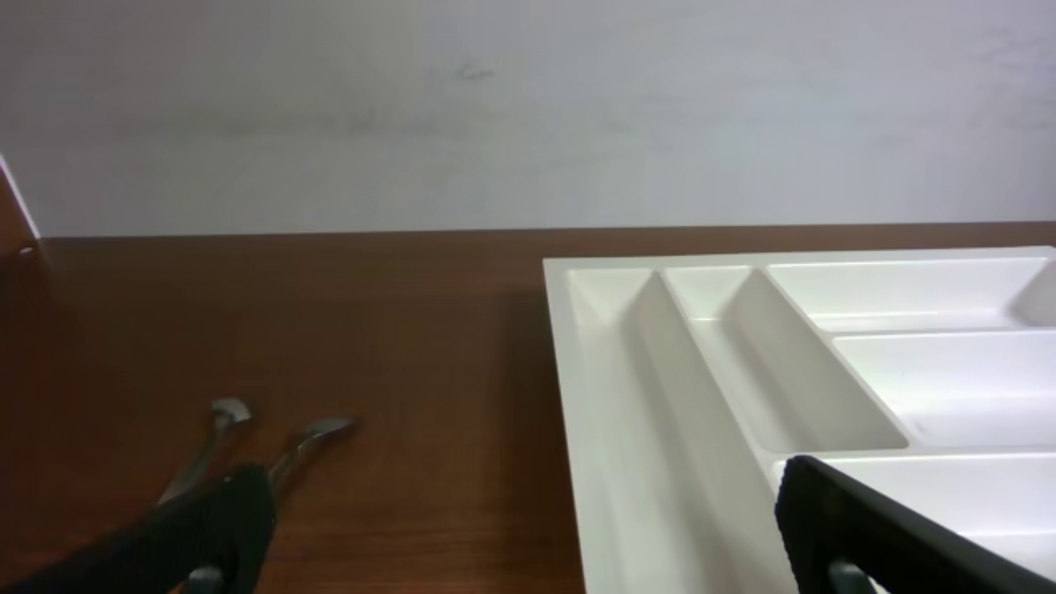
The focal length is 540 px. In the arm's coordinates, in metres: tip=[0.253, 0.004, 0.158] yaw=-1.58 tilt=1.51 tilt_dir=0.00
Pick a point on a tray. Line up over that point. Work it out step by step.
Tray: at (776, 360)
Spot straight below the gripper: below the picture
Gap right in the picture ~ 0.179 m
Gap up in the picture ~ 0.252 m
Picture right, in the arm's axes = (cos(yaw), sin(yaw)) = (cos(-1.58), sin(-1.58)) = (-0.009, -1.000)
Picture up, in the arm's axes = (-sin(yaw), cos(yaw)) = (1.000, -0.009)
Move = gap right * picture right + gap up * picture up = 0.179 * (-0.009, -1.000) + 0.252 * (1.000, -0.009) = (0.250, -0.181) m
Goal = tip + move = (0.253, 0.004) + (0.250, -0.181) = (0.503, -0.177) m
Distance to move = sqrt(0.250**2 + (-0.181)**2) = 0.309 m
Already lined up (within 0.02 m)? 0.309 >= 0.02, so no
